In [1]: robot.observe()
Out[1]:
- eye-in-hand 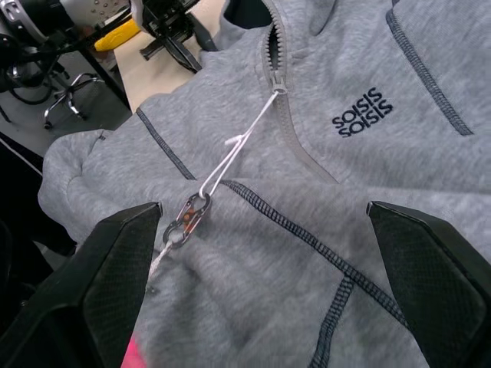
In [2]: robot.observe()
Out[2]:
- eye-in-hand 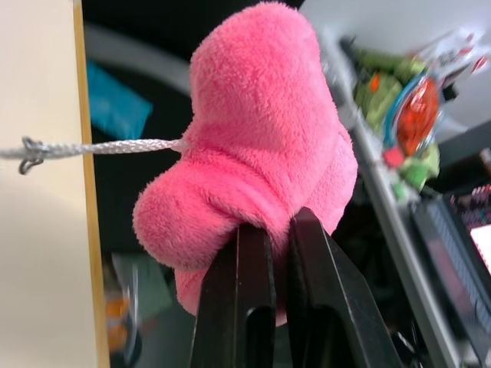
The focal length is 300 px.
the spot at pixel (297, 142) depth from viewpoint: 7.8 centimeters.
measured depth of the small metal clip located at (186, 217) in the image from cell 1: 14.5 centimeters.
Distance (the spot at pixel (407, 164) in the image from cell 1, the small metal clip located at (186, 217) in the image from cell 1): 10.8 centimeters.
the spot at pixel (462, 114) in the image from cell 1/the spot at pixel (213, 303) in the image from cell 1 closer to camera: The spot at pixel (213, 303) in the image from cell 1.
